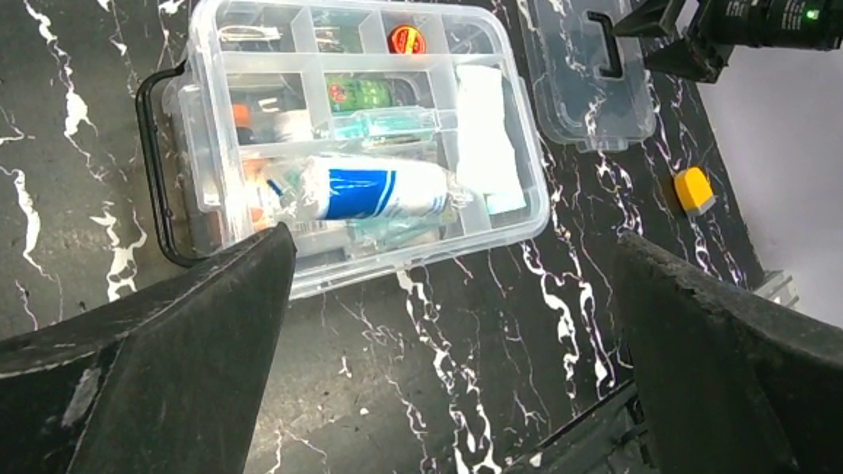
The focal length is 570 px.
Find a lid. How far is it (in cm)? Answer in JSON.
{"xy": [588, 73], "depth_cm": 65.0}
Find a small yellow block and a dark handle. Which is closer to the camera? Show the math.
Small yellow block: pixel (692, 185), depth ≈ 68.4 cm
Dark handle: pixel (143, 98), depth ≈ 30.8 cm
Compare the depths: 30.8 < 68.4
Closer: dark handle
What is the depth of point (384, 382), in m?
0.426
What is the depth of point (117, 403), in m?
0.073
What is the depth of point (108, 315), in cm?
8.6
